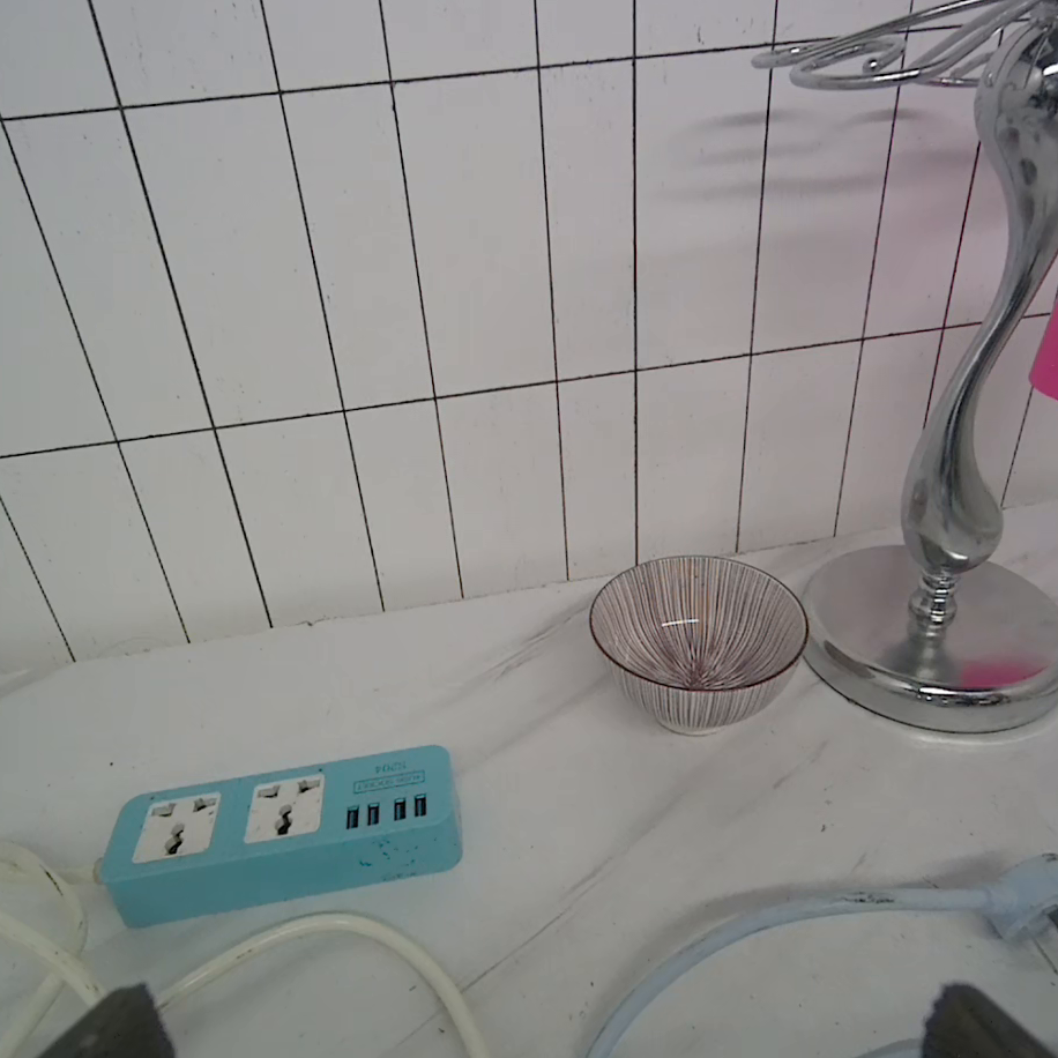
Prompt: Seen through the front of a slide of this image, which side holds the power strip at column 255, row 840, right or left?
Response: Left.

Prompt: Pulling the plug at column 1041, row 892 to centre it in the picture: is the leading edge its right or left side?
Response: Left.

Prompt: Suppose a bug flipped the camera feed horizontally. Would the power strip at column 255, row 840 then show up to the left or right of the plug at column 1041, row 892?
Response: Right.

